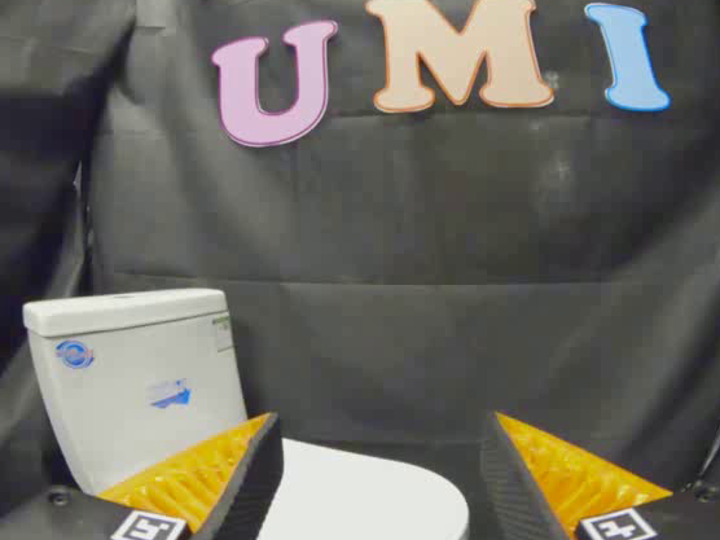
Query: What's the depth of the spot at pixel x=598, y=328 in this frame?
Result: The distance between the lens and the spot at pixel x=598, y=328 is 0.734 meters.
Query: What's the distance between the spot at pixel x=538, y=113 and the spot at pixel x=583, y=185?
Result: A straight line from the spot at pixel x=538, y=113 to the spot at pixel x=583, y=185 would be 0.179 meters long.
Query: What distance is the spot at pixel x=583, y=185 from the camera at?
Result: The camera is separated from the spot at pixel x=583, y=185 by 0.702 meters.
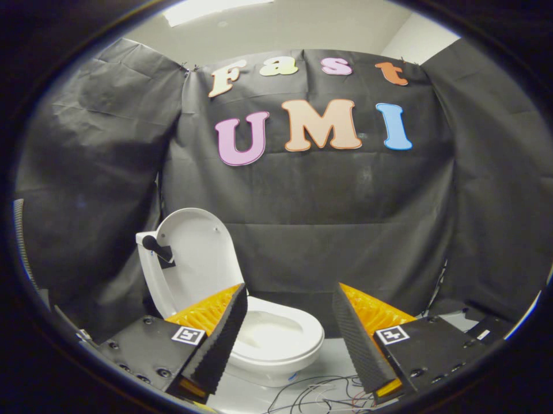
Query: What's the depth of the spot at pixel x=413, y=135 in this frame?
Result: The distance between the lens and the spot at pixel x=413, y=135 is 0.675 meters.
Query: What's the distance between the spot at pixel x=176, y=276 and the spot at pixel x=302, y=215?
Result: A straight line from the spot at pixel x=176, y=276 to the spot at pixel x=302, y=215 would be 0.594 meters long.
Query: What distance is the spot at pixel x=176, y=276 from the camera at?
Result: The camera is separated from the spot at pixel x=176, y=276 by 0.499 meters.
